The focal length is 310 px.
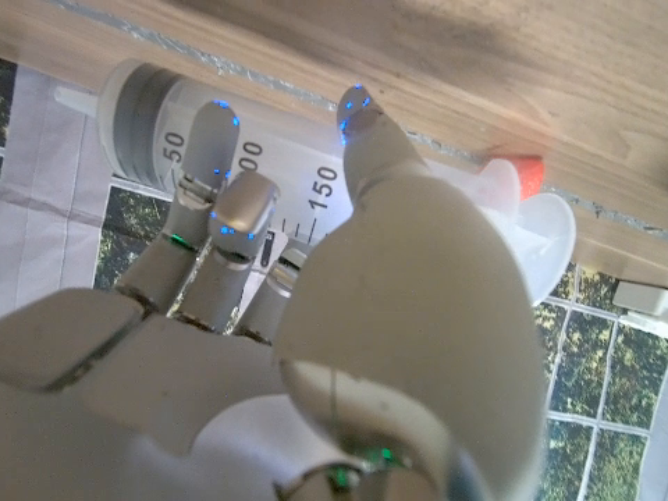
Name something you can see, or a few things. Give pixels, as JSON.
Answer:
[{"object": "clear syringe", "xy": [149, 117]}]

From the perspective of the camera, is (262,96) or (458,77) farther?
(262,96)

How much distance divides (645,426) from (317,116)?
2.889 ft

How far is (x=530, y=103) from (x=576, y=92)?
0.83 inches

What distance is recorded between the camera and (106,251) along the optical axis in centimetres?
44.7

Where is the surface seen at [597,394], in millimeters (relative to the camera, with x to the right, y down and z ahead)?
(509, 263, 665)

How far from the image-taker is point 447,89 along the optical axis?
18.9 centimetres

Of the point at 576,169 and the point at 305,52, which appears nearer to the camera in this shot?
the point at 305,52

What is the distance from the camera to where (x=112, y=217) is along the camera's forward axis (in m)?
0.445

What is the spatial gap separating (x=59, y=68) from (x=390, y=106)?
41.4cm

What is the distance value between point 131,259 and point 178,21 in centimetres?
37.6

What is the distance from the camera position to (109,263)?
45.0 cm

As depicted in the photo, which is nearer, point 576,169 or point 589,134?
point 589,134

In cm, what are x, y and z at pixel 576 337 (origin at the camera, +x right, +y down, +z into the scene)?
(45.6, 15.5, 64.5)

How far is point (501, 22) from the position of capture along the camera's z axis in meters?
0.134

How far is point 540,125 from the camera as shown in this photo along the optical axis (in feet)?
0.656

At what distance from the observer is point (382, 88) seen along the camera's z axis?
0.206m

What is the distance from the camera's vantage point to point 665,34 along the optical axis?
12.4 centimetres
